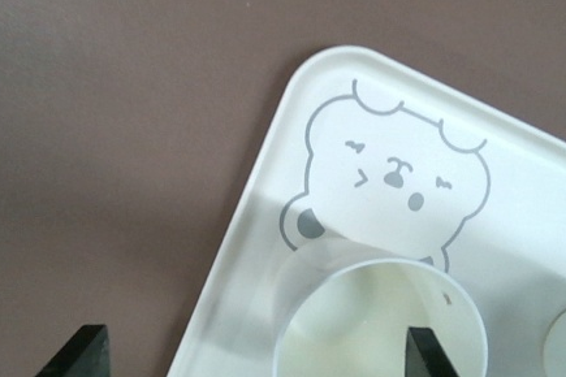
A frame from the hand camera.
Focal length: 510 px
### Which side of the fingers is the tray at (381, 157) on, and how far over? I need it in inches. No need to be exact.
right by 2

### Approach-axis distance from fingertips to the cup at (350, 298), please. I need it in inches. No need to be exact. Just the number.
3

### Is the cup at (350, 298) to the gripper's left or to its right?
right

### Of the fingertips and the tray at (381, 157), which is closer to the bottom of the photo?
The fingertips.

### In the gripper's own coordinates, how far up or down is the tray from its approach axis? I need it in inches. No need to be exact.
up by 2

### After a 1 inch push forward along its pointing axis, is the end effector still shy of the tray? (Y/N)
Y.

